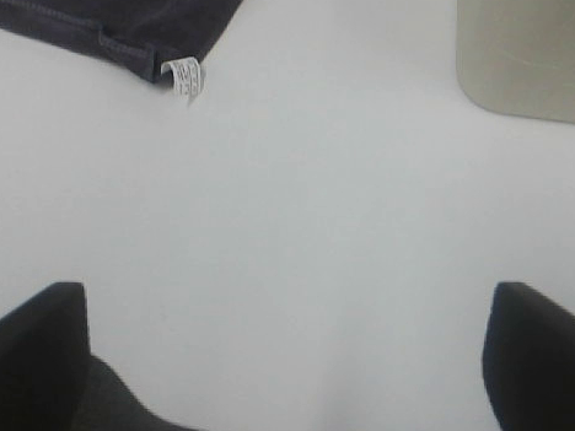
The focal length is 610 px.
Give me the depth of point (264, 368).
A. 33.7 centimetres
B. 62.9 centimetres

A

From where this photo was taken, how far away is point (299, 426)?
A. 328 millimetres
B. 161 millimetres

A

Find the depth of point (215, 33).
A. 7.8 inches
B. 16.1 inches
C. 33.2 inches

B

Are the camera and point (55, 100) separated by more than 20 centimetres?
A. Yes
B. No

A

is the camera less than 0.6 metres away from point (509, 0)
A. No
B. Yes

B

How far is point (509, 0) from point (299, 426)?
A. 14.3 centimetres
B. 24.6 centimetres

B

